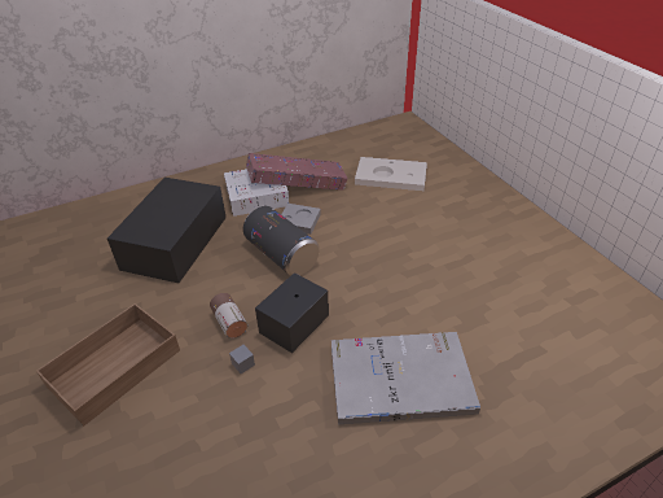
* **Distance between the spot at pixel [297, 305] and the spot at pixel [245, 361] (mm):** 99 mm
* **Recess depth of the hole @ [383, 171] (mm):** 11 mm
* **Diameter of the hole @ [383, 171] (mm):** 39 mm
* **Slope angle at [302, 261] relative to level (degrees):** 90°
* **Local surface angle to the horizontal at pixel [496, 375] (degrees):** 0°
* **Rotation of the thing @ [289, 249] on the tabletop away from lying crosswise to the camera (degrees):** 49°
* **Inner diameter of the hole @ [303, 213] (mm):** 27 mm
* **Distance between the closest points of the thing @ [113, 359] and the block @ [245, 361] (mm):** 77 mm
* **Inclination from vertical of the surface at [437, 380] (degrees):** 90°
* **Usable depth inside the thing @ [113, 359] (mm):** 31 mm
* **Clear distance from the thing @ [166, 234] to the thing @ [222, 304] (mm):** 87 mm
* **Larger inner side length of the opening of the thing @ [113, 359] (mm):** 143 mm
